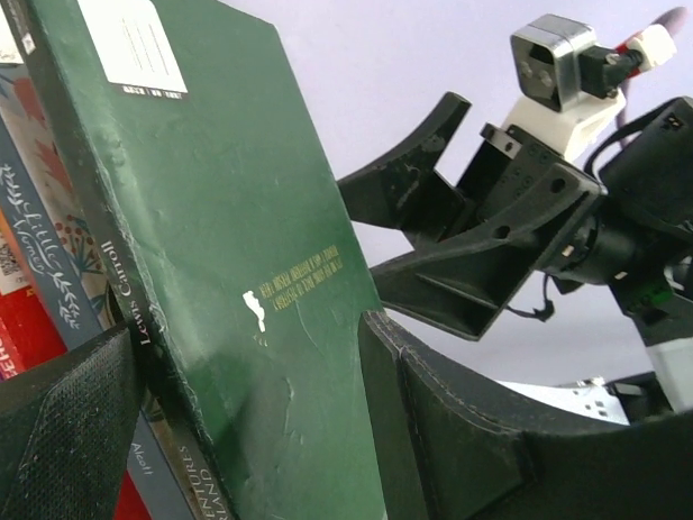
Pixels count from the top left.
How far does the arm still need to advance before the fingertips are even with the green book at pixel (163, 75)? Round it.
6 cm
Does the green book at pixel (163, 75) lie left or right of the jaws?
left
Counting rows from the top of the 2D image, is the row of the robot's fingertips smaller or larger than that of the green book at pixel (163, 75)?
larger
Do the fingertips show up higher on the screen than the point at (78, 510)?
yes
